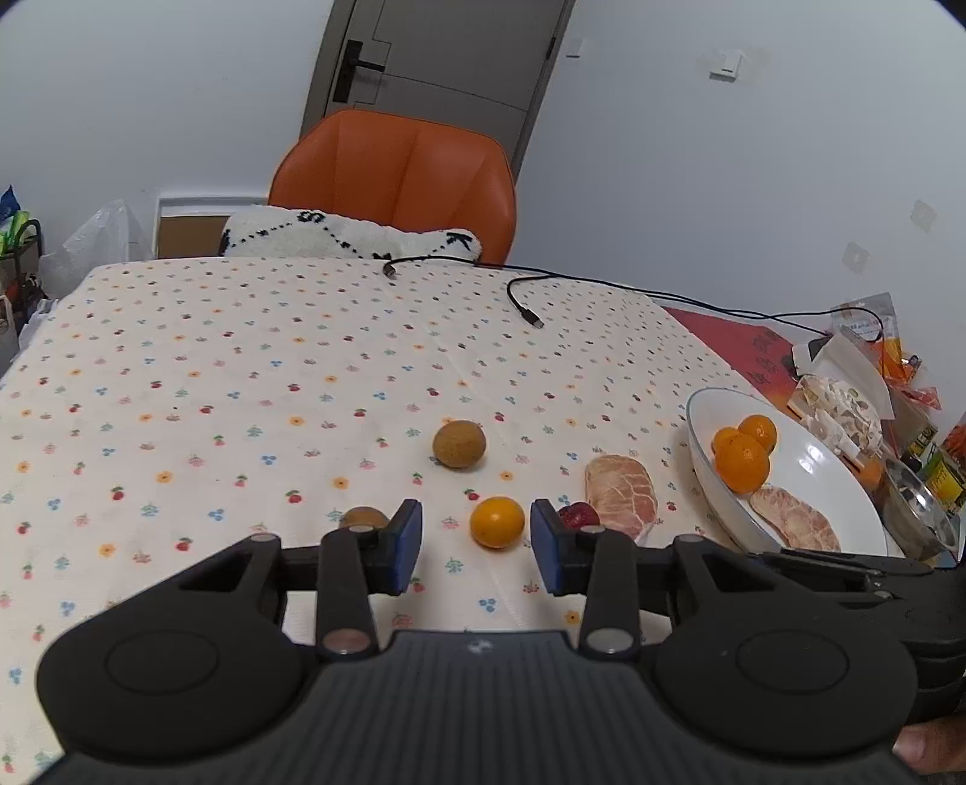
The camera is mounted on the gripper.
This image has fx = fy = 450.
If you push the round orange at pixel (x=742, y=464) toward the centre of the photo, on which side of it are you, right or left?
Right
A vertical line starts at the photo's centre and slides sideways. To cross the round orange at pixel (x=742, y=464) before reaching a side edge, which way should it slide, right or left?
Right
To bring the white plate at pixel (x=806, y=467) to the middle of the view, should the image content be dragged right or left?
Left
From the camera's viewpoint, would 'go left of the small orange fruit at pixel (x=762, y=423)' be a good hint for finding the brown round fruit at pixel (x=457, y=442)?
Yes
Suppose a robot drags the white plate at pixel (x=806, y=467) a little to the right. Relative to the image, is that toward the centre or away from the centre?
Away from the centre
